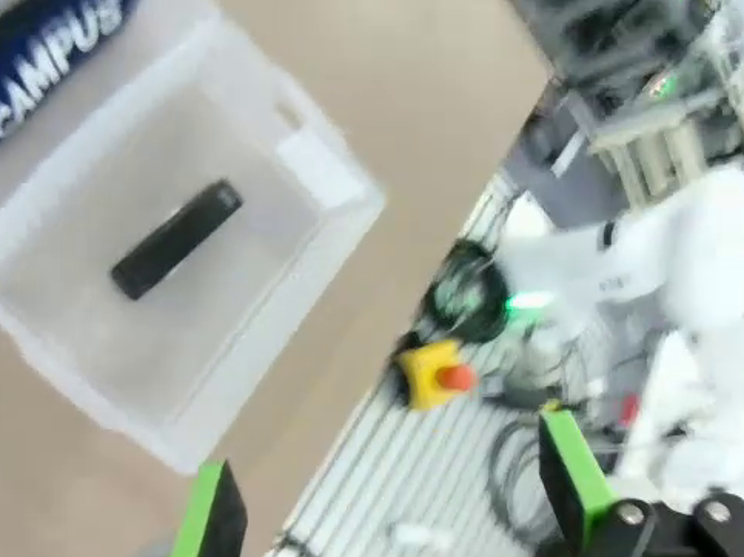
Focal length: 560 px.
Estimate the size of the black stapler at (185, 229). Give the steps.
Actual size ≈ 12.3 cm
Opposite edges: (119, 289), (233, 187)
Size in pixels = √((233 - 119)² + (289 - 187)²) = 153 px
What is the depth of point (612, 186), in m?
2.625
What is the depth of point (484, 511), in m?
0.825
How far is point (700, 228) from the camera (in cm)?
58.6
